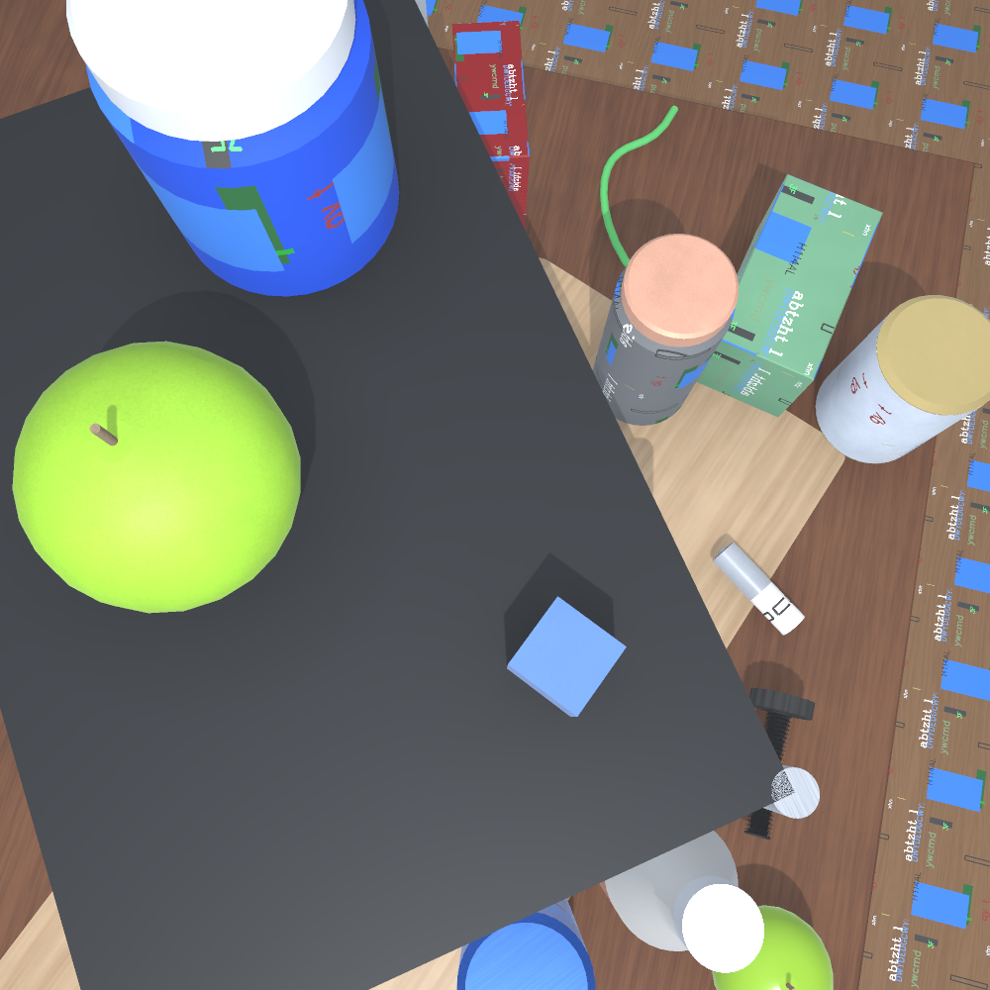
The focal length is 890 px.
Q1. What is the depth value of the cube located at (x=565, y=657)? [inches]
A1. 10.1 inches

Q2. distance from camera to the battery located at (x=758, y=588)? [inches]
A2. 22.5 inches

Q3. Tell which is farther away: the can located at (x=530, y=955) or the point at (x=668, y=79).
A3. The point at (x=668, y=79)

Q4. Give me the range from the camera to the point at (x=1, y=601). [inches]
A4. 11.2 inches

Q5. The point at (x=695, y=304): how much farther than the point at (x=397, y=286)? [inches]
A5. 6.6 inches

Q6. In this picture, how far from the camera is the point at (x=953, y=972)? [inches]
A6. 50.7 inches

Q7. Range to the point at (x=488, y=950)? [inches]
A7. 16.8 inches

